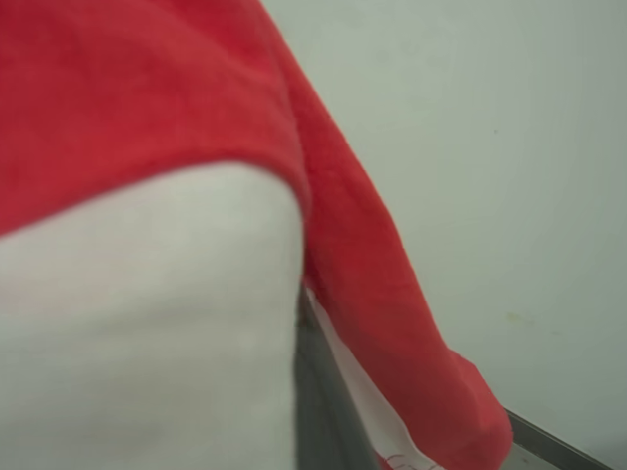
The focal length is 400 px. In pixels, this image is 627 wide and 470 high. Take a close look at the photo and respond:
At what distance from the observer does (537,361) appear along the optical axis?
529 millimetres

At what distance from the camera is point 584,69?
0.39 metres

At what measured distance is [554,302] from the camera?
0.49 metres

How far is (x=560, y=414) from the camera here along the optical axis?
53.6cm

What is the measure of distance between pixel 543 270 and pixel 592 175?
121mm

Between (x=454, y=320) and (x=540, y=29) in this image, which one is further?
(x=454, y=320)

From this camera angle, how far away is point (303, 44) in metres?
0.56

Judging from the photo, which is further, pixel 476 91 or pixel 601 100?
pixel 476 91

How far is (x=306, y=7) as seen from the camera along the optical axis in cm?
53.6

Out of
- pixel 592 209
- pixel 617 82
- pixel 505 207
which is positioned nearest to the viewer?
pixel 617 82

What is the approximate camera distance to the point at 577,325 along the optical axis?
48.0cm

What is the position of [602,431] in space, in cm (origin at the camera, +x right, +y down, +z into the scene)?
(36.8, 24.9, 50.6)

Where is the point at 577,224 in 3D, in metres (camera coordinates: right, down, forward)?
(0.280, -0.011, 0.441)

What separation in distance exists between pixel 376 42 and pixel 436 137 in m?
0.14

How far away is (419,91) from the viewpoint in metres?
0.49

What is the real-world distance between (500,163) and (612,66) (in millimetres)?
128

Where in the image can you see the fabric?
(28, 277)

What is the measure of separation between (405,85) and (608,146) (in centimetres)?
21.9
